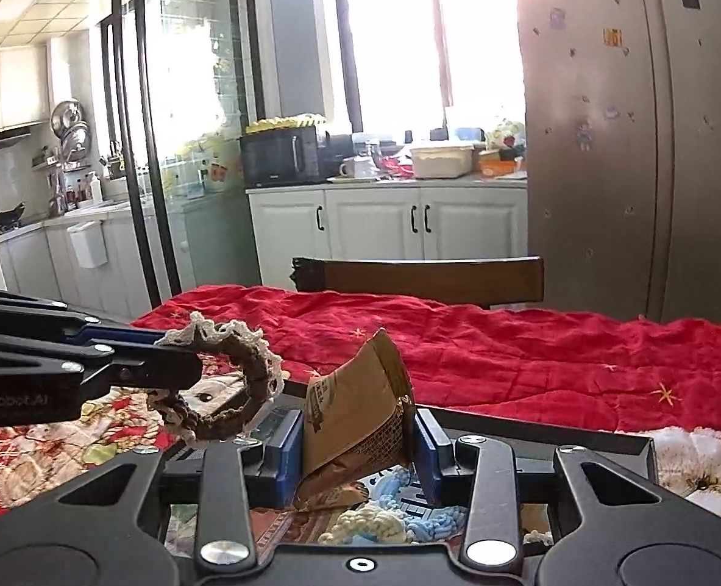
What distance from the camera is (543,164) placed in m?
1.22

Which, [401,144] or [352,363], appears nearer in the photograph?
[352,363]

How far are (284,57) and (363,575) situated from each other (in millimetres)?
2644

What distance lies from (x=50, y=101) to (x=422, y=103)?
3243mm

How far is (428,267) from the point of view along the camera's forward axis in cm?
78.1

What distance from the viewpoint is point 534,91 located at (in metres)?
1.16

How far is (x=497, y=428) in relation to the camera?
0.996 feet

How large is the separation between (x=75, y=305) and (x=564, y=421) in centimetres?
374.8

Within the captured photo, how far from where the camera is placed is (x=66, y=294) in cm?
320.4

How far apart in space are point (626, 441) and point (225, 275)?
2251 millimetres

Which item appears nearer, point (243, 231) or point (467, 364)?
point (467, 364)

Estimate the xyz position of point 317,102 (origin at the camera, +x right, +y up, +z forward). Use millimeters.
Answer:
(-231, 1023, 2290)

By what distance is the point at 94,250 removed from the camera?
2.63m

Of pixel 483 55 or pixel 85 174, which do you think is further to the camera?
pixel 85 174

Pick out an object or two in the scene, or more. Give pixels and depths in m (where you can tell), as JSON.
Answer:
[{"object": "brown lace-trimmed scrunchie", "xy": [226, 390]}, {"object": "brown paper packet", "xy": [357, 421], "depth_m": 0.125}]

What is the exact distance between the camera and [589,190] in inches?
46.42

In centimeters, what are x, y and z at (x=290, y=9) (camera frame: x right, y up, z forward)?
(-38.7, 158.4, 216.1)

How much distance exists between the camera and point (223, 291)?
0.72 meters
